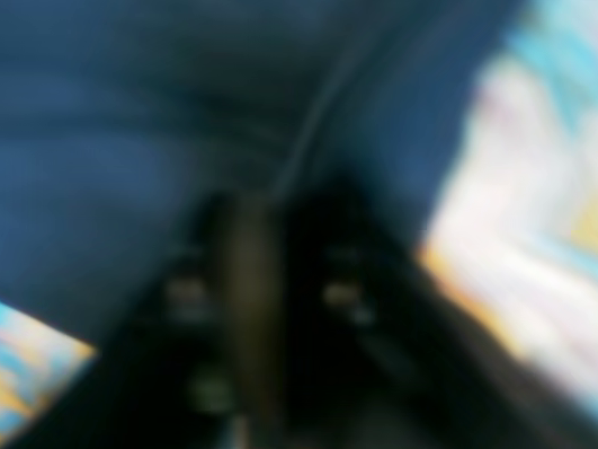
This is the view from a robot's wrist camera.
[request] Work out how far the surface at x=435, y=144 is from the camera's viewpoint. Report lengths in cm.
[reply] Estimated at 11.1 cm.
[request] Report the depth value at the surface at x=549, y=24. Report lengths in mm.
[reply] Maybe 115 mm.
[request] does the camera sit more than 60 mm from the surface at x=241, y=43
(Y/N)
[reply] Y
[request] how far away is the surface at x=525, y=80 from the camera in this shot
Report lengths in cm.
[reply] I'd estimate 11.5 cm.
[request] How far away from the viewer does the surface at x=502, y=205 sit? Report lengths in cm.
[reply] Depth: 11.4 cm.
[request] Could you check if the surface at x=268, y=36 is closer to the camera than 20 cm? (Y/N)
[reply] Y
